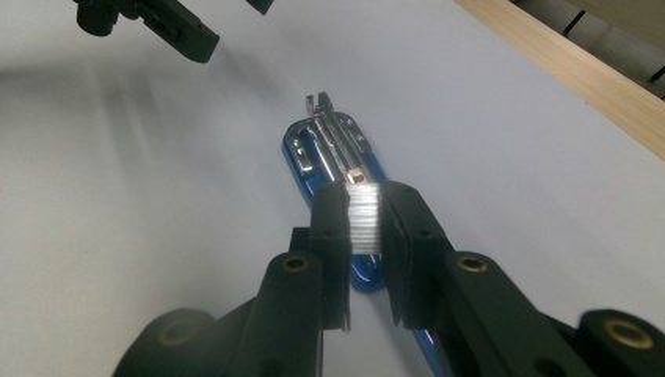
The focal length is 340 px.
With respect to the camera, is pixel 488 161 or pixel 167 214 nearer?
pixel 167 214

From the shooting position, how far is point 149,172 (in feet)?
0.807

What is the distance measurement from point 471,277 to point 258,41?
339 millimetres

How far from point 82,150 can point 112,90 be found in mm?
70

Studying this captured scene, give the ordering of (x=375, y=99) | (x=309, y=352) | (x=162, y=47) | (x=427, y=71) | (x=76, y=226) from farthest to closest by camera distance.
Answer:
1. (x=162, y=47)
2. (x=427, y=71)
3. (x=375, y=99)
4. (x=76, y=226)
5. (x=309, y=352)

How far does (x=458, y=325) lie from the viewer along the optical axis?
62 millimetres

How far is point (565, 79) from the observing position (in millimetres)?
345

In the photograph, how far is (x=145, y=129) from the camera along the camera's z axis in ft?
0.889

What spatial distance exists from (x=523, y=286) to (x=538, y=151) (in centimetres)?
11.4

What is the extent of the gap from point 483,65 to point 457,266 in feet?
1.016

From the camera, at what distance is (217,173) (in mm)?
245

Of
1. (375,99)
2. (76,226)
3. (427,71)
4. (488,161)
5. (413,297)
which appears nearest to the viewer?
(413,297)

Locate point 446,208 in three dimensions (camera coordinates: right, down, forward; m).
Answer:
(0.077, 0.013, 0.229)

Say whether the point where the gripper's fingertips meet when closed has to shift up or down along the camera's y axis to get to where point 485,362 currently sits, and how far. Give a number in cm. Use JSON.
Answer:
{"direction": "down", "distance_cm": 1.9}

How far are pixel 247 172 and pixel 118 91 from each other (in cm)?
15.5

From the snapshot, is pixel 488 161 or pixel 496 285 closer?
pixel 496 285

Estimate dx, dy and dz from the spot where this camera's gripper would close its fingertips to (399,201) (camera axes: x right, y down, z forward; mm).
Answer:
(9, -3, -22)

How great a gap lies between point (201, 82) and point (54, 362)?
0.747 ft

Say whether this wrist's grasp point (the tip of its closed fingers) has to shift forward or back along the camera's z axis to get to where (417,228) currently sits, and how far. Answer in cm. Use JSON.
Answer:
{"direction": "back", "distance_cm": 3.4}

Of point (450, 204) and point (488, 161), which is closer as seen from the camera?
point (450, 204)

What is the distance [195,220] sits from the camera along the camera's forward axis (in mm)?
222

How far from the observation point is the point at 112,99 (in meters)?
0.292

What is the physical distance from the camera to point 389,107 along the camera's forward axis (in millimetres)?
287

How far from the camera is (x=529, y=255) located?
0.209 meters

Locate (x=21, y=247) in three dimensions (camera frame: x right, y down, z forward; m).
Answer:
(-0.193, 0.037, 0.211)

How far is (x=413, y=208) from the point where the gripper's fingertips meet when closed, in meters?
0.028

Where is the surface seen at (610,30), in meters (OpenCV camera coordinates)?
(1.541, -0.869, 1.872)
